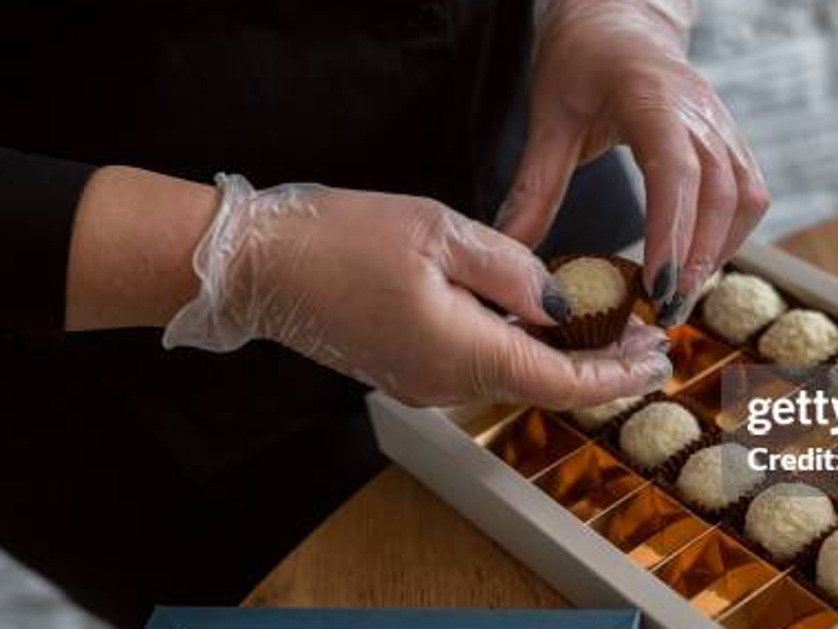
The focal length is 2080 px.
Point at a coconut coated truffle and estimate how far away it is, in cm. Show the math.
Location: (788, 517)
Opposite edges: (746, 530), (832, 504)
Apparent size = sqrt((832 - 746)**2 + (530 - 504)**2) = 90 px
Real size ~ 3.0 cm
Depth = focal length * real size / apparent size = 2080 * 3.0 / 90 = 69.3 cm
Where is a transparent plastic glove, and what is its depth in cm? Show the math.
Location: (393, 299)
Opposite edges: (199, 246), (667, 374)
Apparent size = sqrt((667 - 199)**2 + (374 - 246)**2) = 485 px
Real size ~ 16.2 cm
Depth = focal length * real size / apparent size = 2080 * 16.2 / 485 = 69.5 cm
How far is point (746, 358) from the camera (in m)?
0.780
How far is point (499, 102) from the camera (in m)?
0.851
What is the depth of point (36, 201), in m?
0.672
